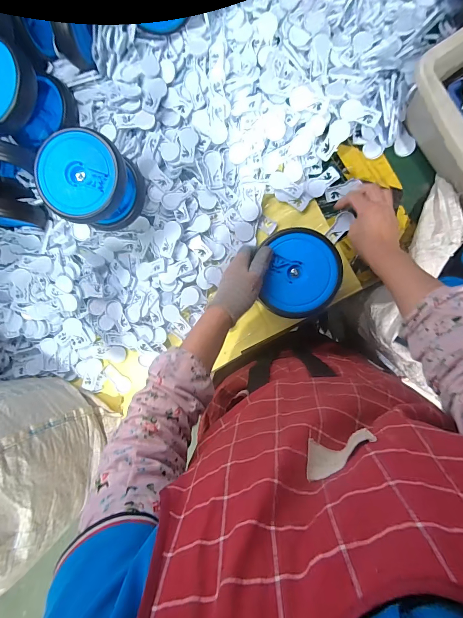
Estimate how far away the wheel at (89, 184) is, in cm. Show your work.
Edge pixels: (34, 178), (143, 178)
Actual size ~ 17.8 cm
Apparent size = 143 - 34 = 109 px
Focal length ~ 310 px
Distance from the camera = focal length * actual size / apparent size = 310 * 17.8 / 109 = 50.6 cm
